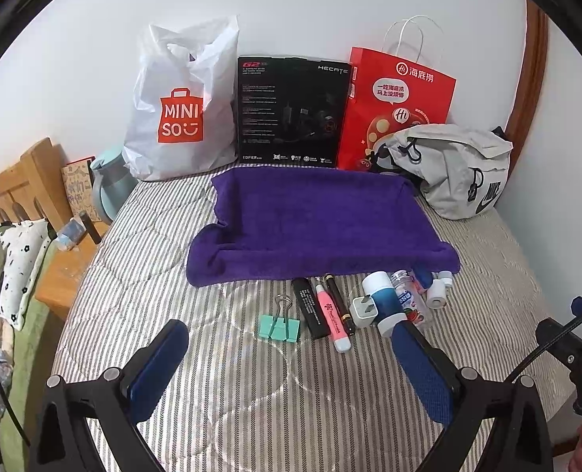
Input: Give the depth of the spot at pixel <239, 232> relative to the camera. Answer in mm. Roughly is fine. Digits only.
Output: 346
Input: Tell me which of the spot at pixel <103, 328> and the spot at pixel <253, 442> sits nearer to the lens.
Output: spot at pixel <253, 442>
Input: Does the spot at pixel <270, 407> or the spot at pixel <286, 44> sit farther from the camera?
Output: spot at pixel <286, 44>
